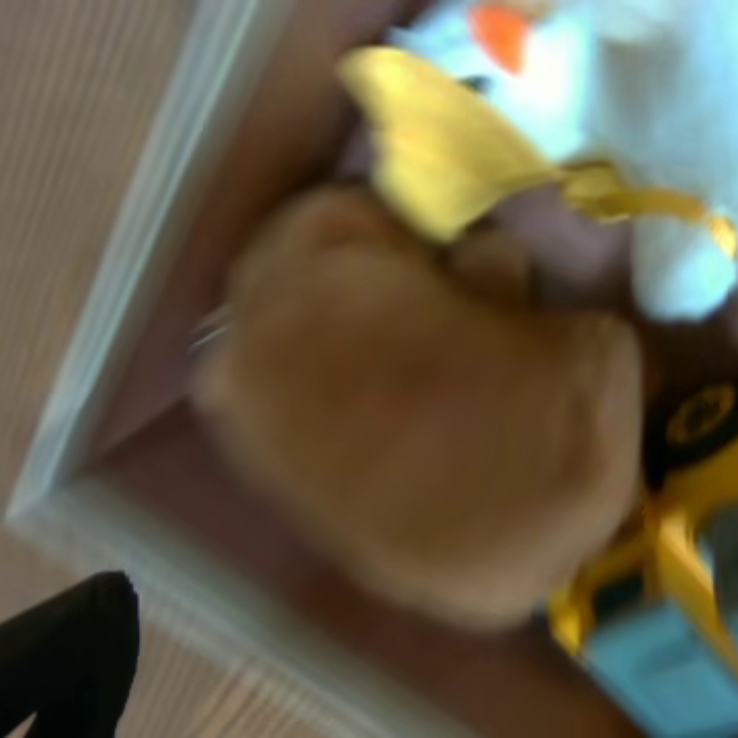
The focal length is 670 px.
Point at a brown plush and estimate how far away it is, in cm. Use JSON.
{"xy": [421, 406], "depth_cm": 13.2}
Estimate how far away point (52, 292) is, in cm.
23.5
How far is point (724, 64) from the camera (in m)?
0.107
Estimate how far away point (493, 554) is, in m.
0.138
